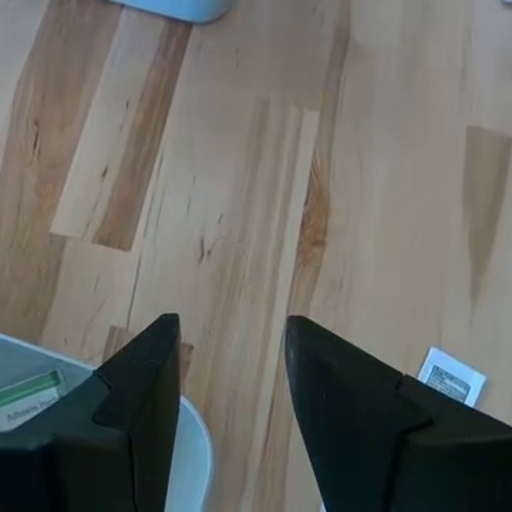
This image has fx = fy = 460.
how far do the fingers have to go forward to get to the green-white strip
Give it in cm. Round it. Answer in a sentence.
I'd say 9 cm.
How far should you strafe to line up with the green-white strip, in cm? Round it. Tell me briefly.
Around 8 cm to the left.
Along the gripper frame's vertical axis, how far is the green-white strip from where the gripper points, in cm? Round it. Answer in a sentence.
The green-white strip is 7 cm down.
